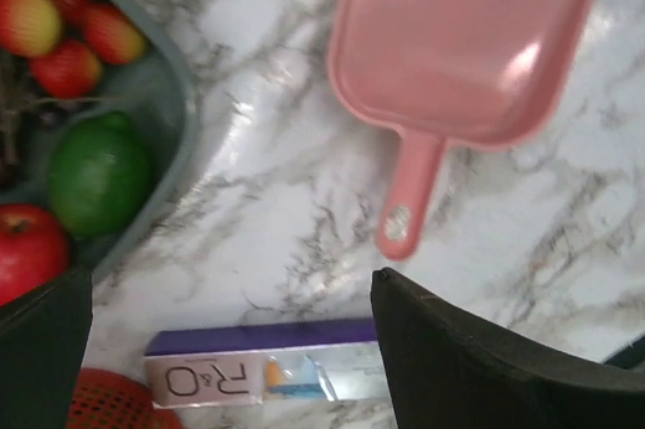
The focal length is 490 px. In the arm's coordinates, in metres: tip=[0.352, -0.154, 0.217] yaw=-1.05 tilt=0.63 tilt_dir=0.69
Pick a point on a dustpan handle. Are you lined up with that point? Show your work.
Dustpan handle: pixel (421, 153)
Spot straight below the gripper: (280, 173)
Gap right in the image ≈ 0.090 m
Gap up in the image ≈ 0.019 m
Image right, in the arm's axes = (cos(yaw), sin(yaw)) = (cos(-1.05), sin(-1.05)) = (0.498, -0.867)
Image up, in the arm's axes = (-sin(yaw), cos(yaw)) = (0.867, 0.498)
Move = gap right · image right + gap up · image up = 0.090 · (0.498, -0.867) + 0.019 · (0.867, 0.498) = (0.061, -0.069) m
New position = tip + move = (0.352, -0.154) + (0.061, -0.069) = (0.413, -0.223) m
Length of the move = √(0.061² + (-0.069)²) = 0.092 m
Lined up (within 0.02 m)? 0.092 ≥ 0.02, so no
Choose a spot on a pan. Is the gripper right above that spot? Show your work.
Pan: pixel (460, 22)
Spot straight below the gripper: (280, 173)
Gap right in the image ≈ 0.113 m
Gap up in the image ≈ 0.098 m
Image right, in the arm's axes = (cos(yaw), sin(yaw)) = (cos(-1.05), sin(-1.05)) = (0.498, -0.867)
Image up, in the arm's axes = (-sin(yaw), cos(yaw)) = (0.867, 0.498)
Move = gap right · image right + gap up · image up = 0.113 · (0.498, -0.867) + 0.098 · (0.867, 0.498) = (0.141, -0.049) m
New position = tip + move = (0.352, -0.154) + (0.141, -0.049) = (0.493, -0.203) m
Length of the move = √(0.141² + (-0.049)²) = 0.149 m
Lined up (within 0.02 m)? 0.149 ≥ 0.02, so no
